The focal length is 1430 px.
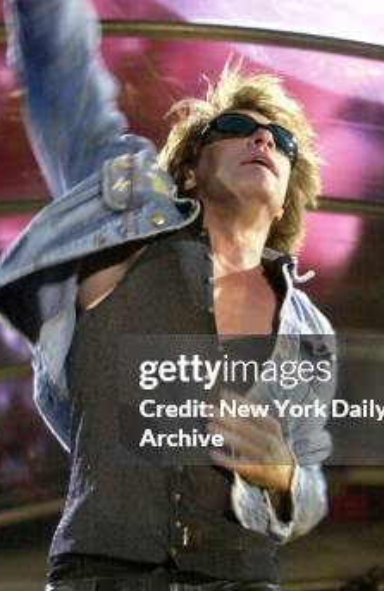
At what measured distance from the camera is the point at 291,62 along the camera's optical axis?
5931mm

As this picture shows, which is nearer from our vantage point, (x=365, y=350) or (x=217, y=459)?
(x=217, y=459)

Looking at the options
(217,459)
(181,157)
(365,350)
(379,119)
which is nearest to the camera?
(217,459)

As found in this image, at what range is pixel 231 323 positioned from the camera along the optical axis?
3.34 meters

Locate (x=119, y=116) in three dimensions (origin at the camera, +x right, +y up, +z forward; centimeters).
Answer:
(-17, 41, 329)

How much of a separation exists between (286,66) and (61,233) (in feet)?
9.81

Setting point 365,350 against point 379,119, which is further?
point 379,119

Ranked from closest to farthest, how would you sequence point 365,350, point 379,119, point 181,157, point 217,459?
point 217,459 < point 181,157 < point 365,350 < point 379,119

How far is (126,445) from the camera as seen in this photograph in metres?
3.00

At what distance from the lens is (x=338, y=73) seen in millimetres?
5966

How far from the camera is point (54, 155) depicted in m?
3.29

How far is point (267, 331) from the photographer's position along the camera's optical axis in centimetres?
334

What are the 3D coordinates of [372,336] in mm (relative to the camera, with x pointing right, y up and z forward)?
(740, -169, 5867)

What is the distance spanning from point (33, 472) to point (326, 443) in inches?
148

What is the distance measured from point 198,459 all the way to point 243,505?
0.47 ft

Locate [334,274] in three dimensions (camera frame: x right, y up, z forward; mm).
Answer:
(681, 98, 6817)

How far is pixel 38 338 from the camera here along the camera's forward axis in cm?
313

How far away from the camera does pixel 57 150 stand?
3284 millimetres

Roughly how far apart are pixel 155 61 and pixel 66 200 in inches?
113

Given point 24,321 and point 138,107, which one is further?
point 138,107

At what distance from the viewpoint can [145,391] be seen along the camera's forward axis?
10.5 ft

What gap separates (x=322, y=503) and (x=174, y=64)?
10.1ft

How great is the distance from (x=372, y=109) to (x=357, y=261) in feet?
2.87
